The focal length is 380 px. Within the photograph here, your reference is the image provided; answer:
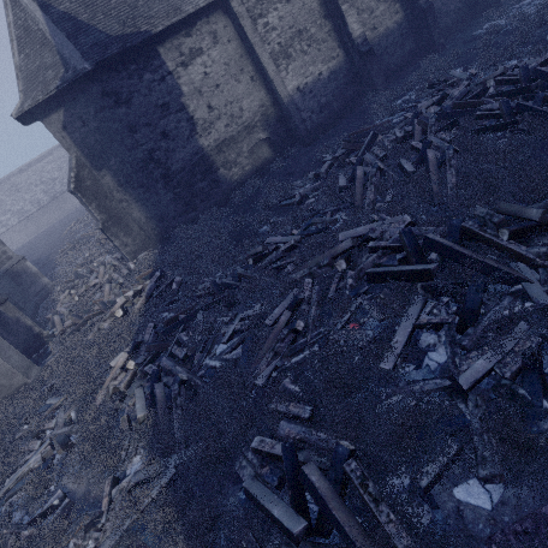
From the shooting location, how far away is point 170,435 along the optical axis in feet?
23.0

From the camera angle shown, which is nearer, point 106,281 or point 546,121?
point 546,121

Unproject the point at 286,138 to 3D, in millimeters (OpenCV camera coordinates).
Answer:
(652, -6557, 18194)

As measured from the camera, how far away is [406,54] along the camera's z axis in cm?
1900

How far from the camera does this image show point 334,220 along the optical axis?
10160mm

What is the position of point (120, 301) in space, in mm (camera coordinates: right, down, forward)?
(-4896, 828, 12876)

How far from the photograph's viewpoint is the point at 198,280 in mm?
11837

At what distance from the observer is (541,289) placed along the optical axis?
510 centimetres

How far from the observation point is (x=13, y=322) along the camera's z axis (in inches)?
581

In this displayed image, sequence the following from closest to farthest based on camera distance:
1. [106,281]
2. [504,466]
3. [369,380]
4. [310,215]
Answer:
1. [504,466]
2. [369,380]
3. [310,215]
4. [106,281]

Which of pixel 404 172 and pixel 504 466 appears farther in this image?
pixel 404 172

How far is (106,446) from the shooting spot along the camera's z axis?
787cm

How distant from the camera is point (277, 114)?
17.7 meters

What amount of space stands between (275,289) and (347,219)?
269 centimetres

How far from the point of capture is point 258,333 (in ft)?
25.8

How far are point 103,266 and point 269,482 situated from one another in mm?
15250

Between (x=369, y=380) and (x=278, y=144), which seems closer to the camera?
(x=369, y=380)

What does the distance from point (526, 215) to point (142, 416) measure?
25.3 feet

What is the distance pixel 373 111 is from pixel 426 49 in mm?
6628

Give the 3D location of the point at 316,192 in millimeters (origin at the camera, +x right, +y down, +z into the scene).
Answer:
(1412, -2654, 12257)

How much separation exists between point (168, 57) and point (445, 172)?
12090 millimetres

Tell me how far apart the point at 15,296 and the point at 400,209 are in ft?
61.9

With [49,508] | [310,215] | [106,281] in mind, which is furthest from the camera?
[106,281]
